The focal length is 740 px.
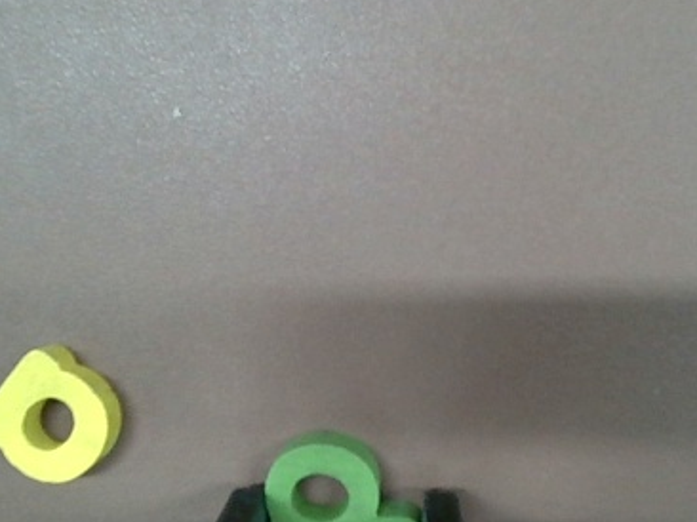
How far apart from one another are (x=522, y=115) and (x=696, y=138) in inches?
1.40

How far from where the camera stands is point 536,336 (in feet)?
0.50

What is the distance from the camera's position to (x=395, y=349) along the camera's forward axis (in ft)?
0.51

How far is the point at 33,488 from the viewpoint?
16.7 centimetres

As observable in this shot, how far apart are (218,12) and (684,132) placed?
0.10 meters

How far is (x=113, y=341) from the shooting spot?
0.533ft

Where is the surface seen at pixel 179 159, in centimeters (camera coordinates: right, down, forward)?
(-3.5, -2.1, 15.8)

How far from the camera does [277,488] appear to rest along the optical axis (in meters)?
0.15

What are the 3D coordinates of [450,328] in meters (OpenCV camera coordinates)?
(0.022, 0.014, 0.154)

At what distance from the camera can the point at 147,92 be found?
0.16 m

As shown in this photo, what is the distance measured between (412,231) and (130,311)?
0.06 m

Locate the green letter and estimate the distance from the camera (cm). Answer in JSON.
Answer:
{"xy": [324, 496], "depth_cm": 15.8}

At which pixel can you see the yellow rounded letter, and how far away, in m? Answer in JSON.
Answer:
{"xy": [52, 414], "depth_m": 0.164}

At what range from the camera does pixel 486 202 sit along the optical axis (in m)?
0.15

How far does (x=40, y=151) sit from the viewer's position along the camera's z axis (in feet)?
0.53

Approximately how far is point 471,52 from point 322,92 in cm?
3.2
